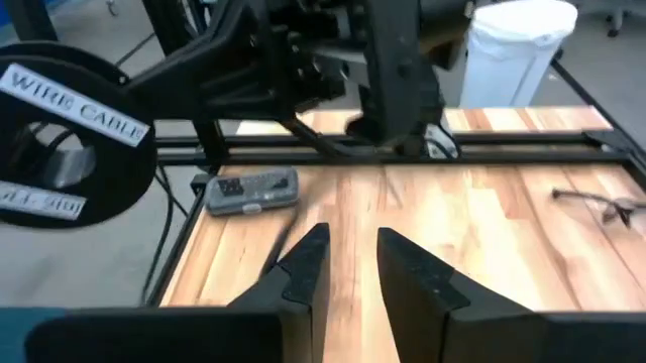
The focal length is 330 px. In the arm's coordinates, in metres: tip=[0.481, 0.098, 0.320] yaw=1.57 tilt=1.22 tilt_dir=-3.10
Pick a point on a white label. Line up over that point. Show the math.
White label: pixel (25, 85)
Where the gripper would land: below the image
Gap right in the image ≈ -0.102 m
Gap up in the image ≈ 0.028 m
Image right, in the arm's axes = (cos(yaw), sin(yaw)) = (cos(1.57), sin(1.57)) = (0.001, 1.000)
Image up, in the arm's axes = (-sin(yaw), cos(yaw)) = (-1.000, 0.001)
Move = gap right × image right + gap up × image up = -0.102 × (0.001, 1.000) + 0.028 × (-1.000, 0.001) = (-0.028, -0.102) m
Goal = tip + move = (0.481, 0.098) + (-0.028, -0.102) = (0.453, -0.004) m
Length of the move = √((-0.028)² + (-0.102)²) = 0.106 m
Lined up before the move (within 0.02 m)? 0.106 ≥ 0.02, so no
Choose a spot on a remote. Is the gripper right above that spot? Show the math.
Remote: pixel (245, 195)
Where the gripper would land: below the image
Gap right in the image ≈ -0.167 m
Gap up in the image ≈ 0.319 m
Image right, in the arm's axes = (cos(yaw), sin(yaw)) = (cos(1.57), sin(1.57)) = (0.001, 1.000)
Image up, in the arm's axes = (-sin(yaw), cos(yaw)) = (-1.000, 0.001)
Move = gap right × image right + gap up × image up = -0.167 × (0.001, 1.000) + 0.319 × (-1.000, 0.001) = (-0.319, -0.167) m
Goal = tip + move = (0.481, 0.098) + (-0.319, -0.167) = (0.162, -0.069) m
Length of the move = √((-0.319)² + (-0.167)²) = 0.360 m
Lined up (within 0.02 m)? 0.360 ≥ 0.02, so no
